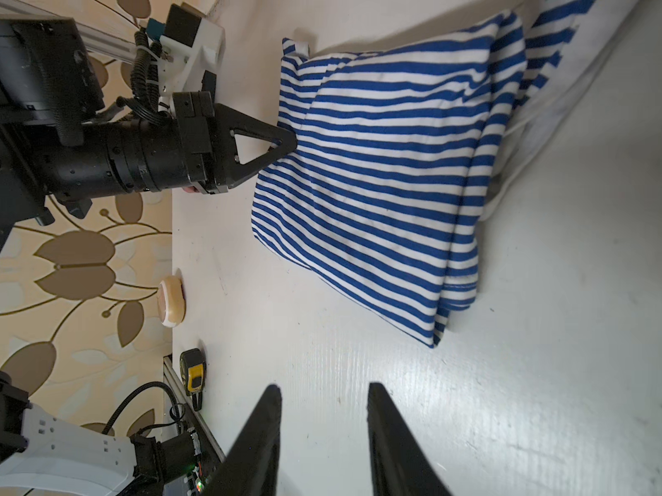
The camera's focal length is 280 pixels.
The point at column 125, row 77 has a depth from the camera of 649 millimeters.
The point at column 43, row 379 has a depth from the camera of 610 millimeters.
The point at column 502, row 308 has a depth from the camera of 157 millimeters.
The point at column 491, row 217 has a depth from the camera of 157 millimeters.
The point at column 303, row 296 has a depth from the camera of 277 millimeters.
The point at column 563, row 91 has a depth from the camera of 134 millimeters.
